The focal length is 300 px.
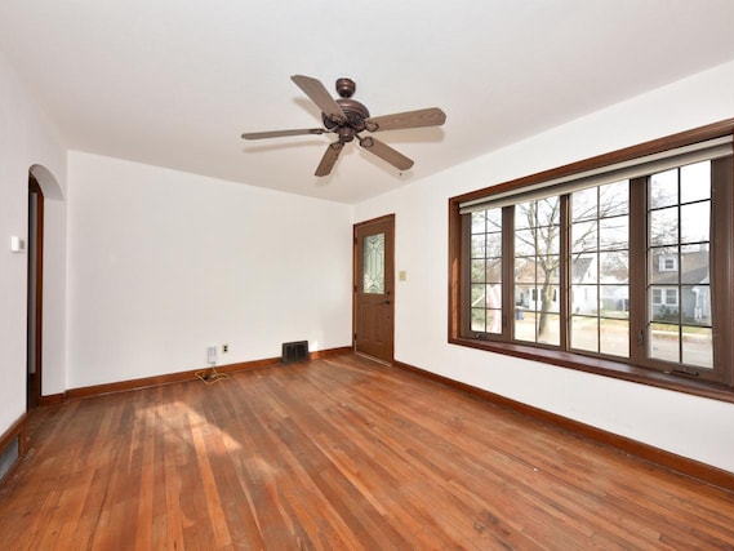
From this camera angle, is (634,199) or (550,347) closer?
(634,199)

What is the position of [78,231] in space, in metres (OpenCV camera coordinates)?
(-3.01, -0.46, 3.17)

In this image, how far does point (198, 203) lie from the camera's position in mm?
3813

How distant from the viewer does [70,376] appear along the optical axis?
3.11m

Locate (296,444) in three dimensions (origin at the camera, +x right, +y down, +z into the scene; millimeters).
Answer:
(-534, 1275, 2280)

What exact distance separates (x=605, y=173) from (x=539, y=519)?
2454mm

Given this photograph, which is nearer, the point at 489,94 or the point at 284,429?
the point at 489,94

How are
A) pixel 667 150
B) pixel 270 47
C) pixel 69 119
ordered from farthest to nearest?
1. pixel 69 119
2. pixel 667 150
3. pixel 270 47

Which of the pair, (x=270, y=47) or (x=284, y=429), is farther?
(x=284, y=429)

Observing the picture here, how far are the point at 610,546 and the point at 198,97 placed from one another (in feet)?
11.8

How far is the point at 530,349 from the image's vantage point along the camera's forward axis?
9.69 ft

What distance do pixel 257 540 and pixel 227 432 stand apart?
46.5 inches

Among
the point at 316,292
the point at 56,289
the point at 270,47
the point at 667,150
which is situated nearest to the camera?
the point at 270,47

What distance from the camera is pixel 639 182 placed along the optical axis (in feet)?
7.67

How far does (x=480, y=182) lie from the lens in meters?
3.24

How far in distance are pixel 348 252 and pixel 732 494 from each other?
4.54 m

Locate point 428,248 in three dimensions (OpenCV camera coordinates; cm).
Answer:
(79, -34, 385)

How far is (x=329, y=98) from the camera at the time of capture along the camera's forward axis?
1571mm

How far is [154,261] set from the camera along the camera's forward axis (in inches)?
140

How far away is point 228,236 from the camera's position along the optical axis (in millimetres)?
4032

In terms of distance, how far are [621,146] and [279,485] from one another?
332cm

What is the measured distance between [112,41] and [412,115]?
1.72 metres

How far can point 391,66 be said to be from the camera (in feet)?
6.05
